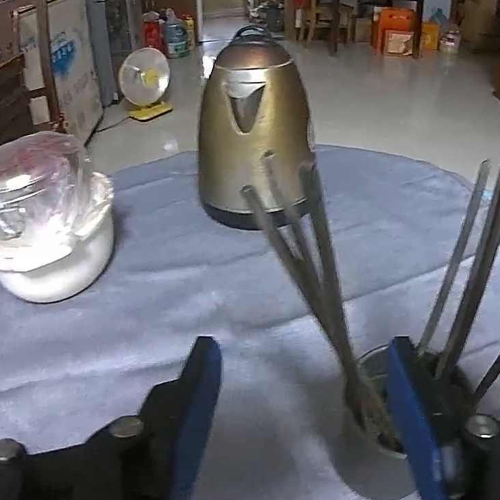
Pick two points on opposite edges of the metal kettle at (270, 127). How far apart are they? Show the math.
Physical span ~ 13.1 cm
Edges: (198, 127), (310, 127)
Span in pixels = 310 - 198 = 112 px
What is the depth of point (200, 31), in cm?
397.0
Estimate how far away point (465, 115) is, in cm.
250.9
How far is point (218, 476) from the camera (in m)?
0.276
